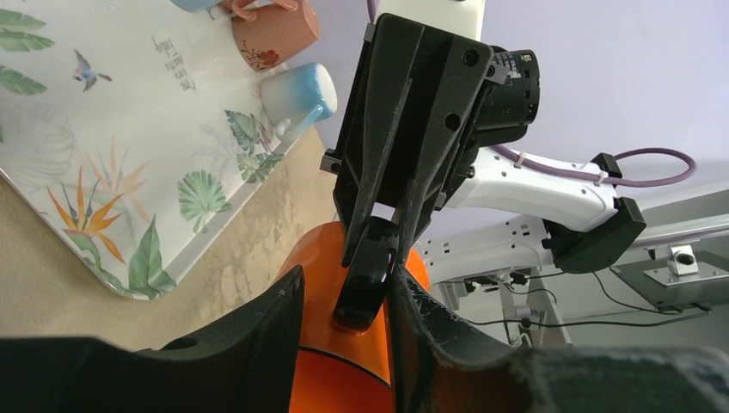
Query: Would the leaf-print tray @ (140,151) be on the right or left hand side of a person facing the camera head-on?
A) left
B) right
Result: B
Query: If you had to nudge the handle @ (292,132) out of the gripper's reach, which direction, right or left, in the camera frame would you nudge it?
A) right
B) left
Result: B
